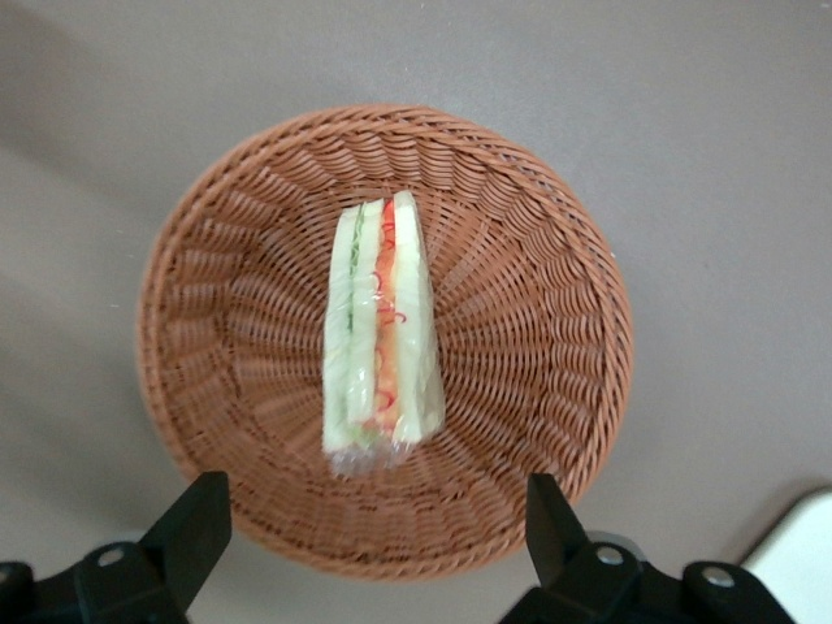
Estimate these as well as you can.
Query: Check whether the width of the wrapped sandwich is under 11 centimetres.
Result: Yes
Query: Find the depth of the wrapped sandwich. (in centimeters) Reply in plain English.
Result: It's roughly 23.5 centimetres from the lens.
